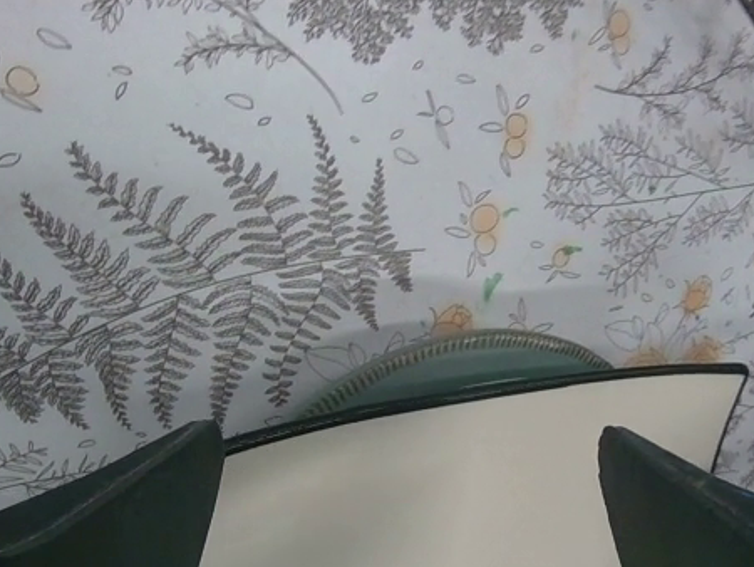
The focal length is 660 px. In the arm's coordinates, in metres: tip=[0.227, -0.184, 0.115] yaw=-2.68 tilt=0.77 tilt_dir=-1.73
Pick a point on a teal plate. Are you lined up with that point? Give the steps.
Teal plate: at (469, 359)
Going straight down, the gripper lands at: (274, 347)
Gap right in the image ≈ 0.052 m
Gap up in the image ≈ 0.000 m
Image right, in the arm's axes = (cos(yaw), sin(yaw)) = (cos(-2.68), sin(-2.68)) = (-0.895, -0.445)
Image up, in the arm's axes = (-sin(yaw), cos(yaw)) = (0.445, -0.895)
Move = gap right * image right + gap up * image up = 0.052 * (-0.895, -0.445) + 0.000 * (0.445, -0.895) = (-0.047, -0.023) m
Goal = tip + move = (0.227, -0.184) + (-0.047, -0.023) = (0.180, -0.207) m
Length of the move = sqrt((-0.047)^2 + (-0.023)^2) = 0.052 m
Lined up (within 0.02 m)? 0.052 >= 0.02, so no
